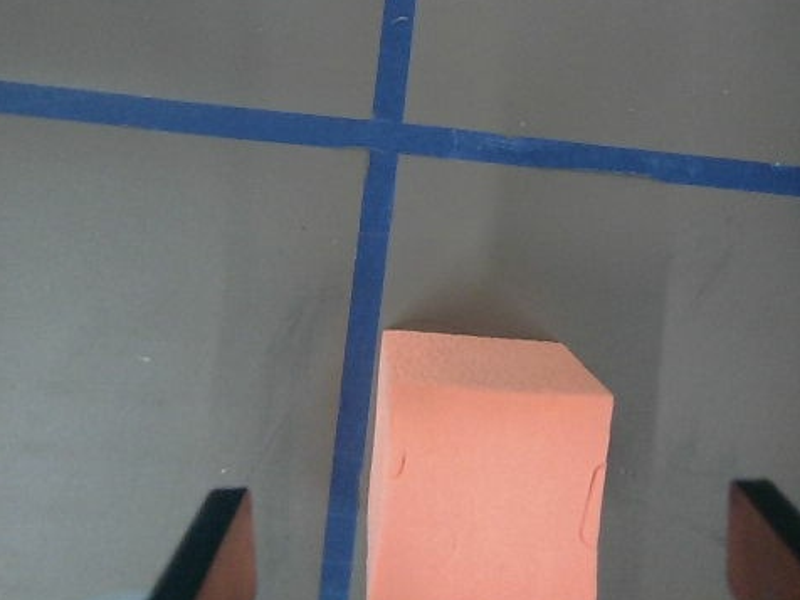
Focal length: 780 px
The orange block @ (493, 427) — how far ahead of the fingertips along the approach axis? 3.6 cm
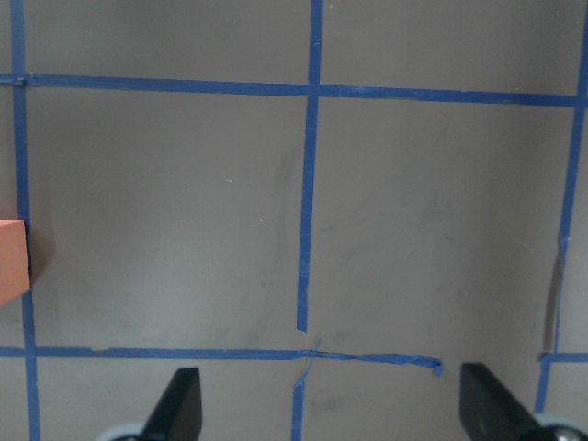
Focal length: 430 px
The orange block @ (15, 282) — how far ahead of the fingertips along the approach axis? 19.4 cm
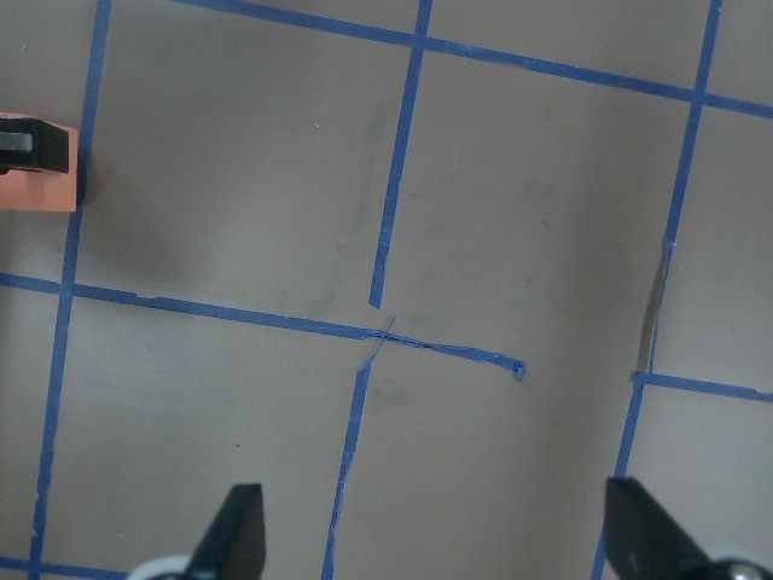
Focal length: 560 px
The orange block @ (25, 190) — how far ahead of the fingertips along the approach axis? 26.8 cm
